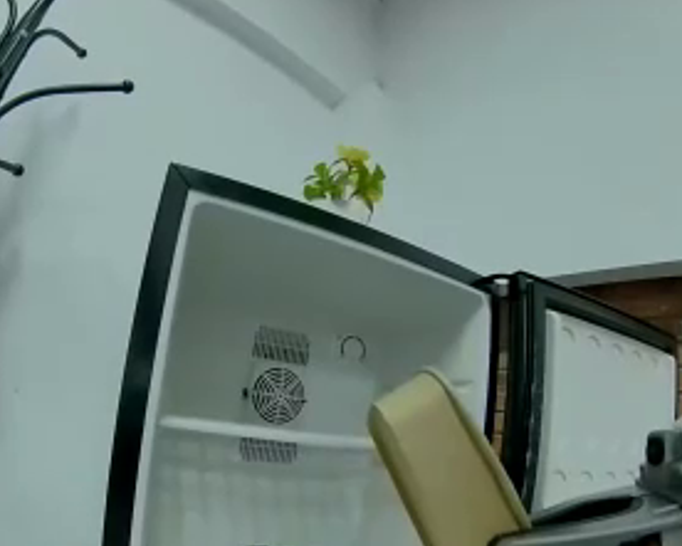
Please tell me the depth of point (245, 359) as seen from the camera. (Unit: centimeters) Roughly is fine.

~50cm

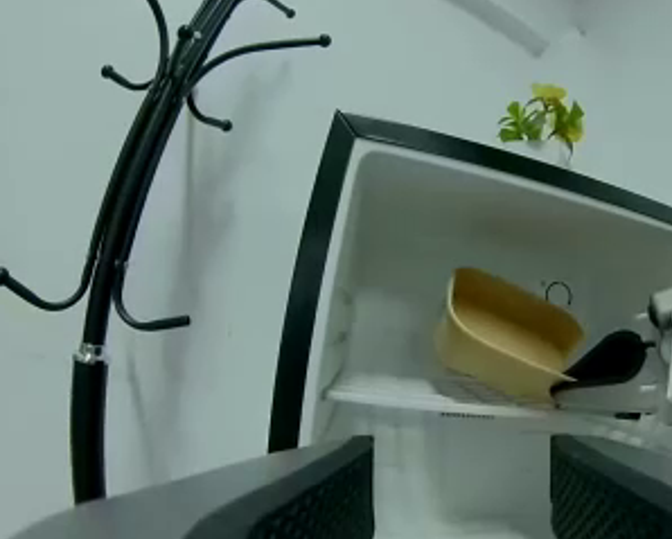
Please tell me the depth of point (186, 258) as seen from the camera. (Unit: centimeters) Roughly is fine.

~69cm

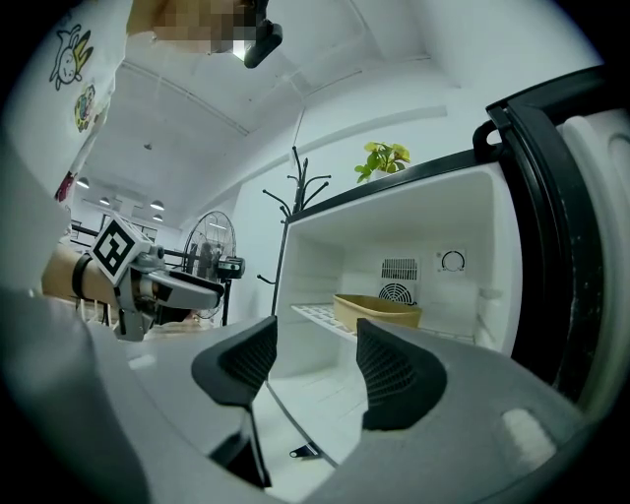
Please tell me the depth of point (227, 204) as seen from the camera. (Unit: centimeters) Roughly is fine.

~217cm

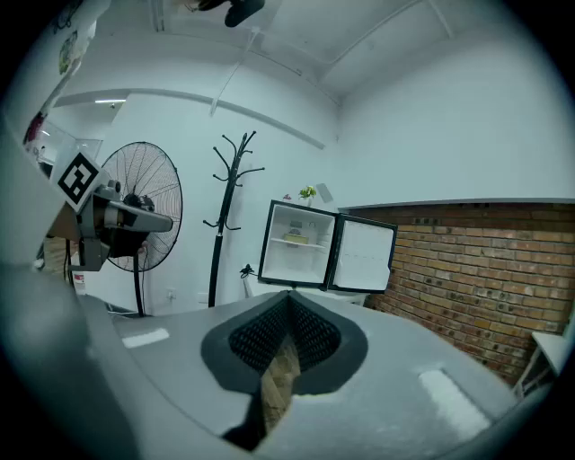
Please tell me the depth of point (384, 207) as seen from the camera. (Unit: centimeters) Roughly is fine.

~103cm

